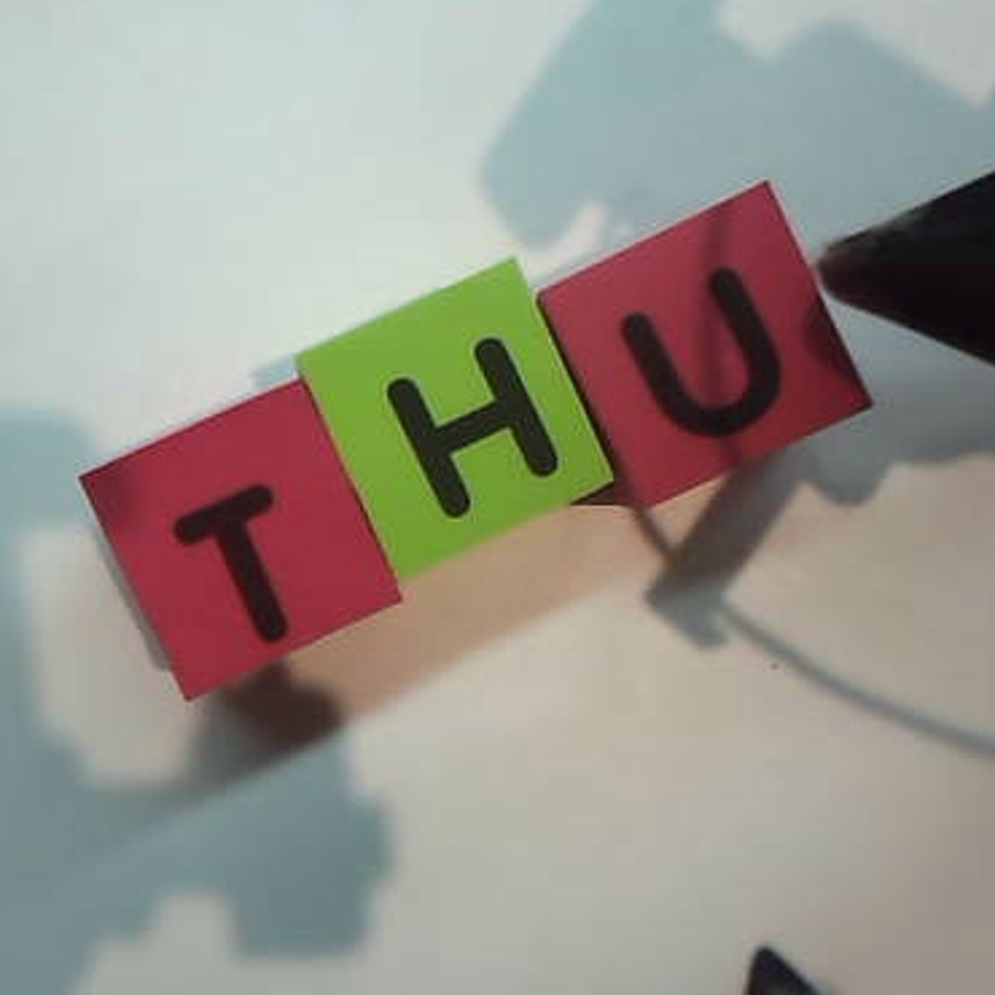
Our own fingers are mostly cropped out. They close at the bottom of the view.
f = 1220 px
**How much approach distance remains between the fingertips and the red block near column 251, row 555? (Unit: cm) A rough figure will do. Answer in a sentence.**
The fingertips would draw even with the red block near column 251, row 555 after a forward move of 15 cm.

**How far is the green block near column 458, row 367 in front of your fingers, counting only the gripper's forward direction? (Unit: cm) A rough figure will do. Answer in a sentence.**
The approach depth from the fingertips to the green block near column 458, row 367 is about 17 cm.

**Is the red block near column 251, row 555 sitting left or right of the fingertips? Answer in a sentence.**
In the photo, the red block near column 251, row 555 is found to the left of the gripper.

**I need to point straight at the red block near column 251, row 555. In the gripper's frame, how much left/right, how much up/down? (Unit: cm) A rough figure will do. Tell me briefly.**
It's 2 cm left and 5 cm down.

